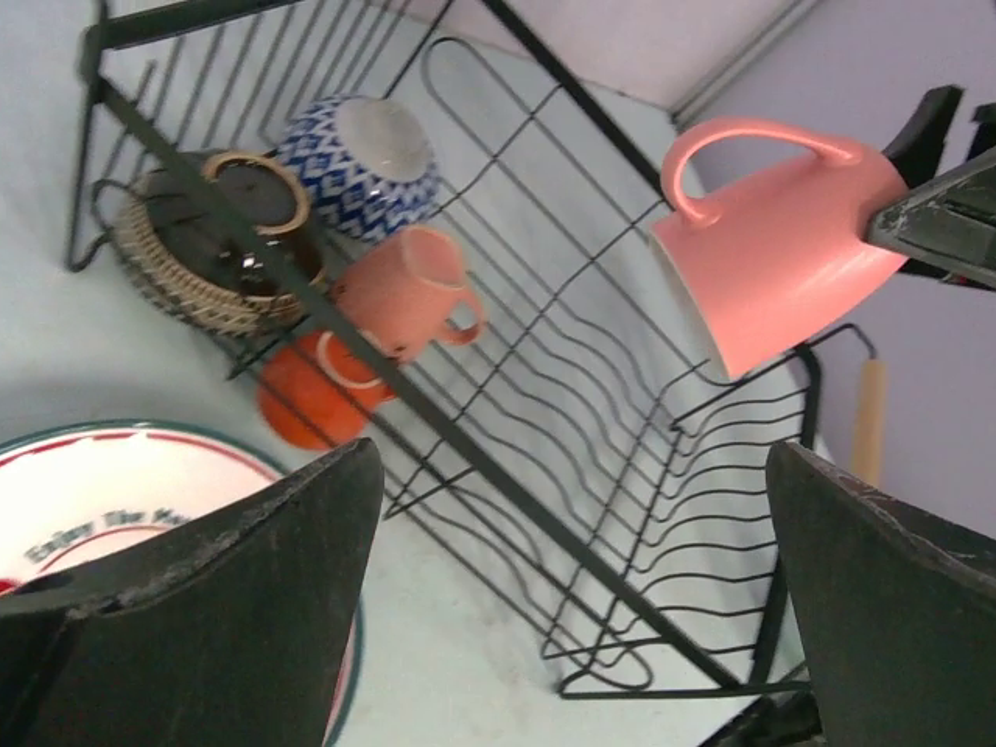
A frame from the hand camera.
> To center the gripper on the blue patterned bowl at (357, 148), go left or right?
Left
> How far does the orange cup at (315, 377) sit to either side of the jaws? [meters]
Left: 0.135 meters
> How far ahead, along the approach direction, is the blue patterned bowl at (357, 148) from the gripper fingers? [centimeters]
About 31.3 centimeters
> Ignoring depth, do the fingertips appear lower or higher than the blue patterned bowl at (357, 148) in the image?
Lower
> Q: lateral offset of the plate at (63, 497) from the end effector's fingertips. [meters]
Left: 0.228 meters
